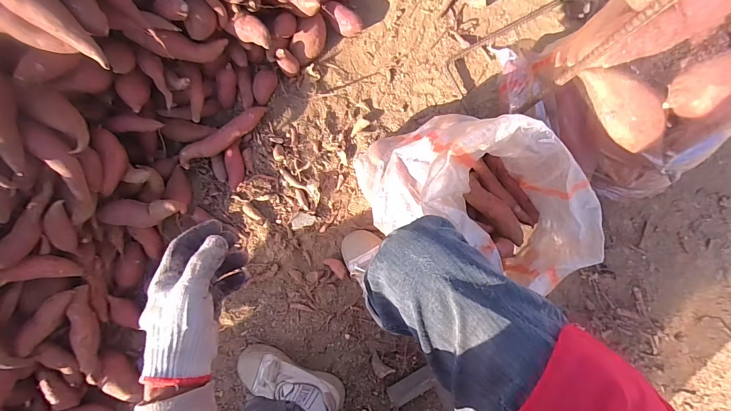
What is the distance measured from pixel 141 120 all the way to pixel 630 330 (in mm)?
1130

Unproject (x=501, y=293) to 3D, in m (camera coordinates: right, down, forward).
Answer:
(0.132, 0.086, 0.336)

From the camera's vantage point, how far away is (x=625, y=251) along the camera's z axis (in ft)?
2.467

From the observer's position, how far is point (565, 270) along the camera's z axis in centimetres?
54.3

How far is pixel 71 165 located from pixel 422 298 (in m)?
0.648

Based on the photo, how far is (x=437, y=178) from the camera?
1.551 feet

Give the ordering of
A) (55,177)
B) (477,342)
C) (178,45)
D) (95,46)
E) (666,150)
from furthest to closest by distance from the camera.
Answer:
(178,45)
(55,177)
(95,46)
(666,150)
(477,342)

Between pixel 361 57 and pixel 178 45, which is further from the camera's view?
pixel 361 57

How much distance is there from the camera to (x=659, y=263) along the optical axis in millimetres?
744

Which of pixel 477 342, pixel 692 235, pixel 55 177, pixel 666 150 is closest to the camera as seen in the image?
pixel 477 342

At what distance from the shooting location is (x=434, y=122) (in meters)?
0.688

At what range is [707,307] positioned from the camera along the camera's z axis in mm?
733

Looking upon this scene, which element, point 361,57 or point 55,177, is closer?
point 55,177

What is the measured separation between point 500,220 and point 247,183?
0.547m

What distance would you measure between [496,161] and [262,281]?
55.2cm

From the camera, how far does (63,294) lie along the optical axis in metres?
0.645

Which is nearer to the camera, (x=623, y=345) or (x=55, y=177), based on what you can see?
(x=55, y=177)

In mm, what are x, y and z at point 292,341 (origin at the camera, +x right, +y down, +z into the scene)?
(-160, 297, 758)

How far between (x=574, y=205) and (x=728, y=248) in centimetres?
54.9

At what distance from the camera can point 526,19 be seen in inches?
31.71

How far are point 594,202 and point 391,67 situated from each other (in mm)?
521

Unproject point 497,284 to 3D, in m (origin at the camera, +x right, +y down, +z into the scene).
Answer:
(0.129, 0.077, 0.338)

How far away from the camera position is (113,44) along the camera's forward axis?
24.55 inches
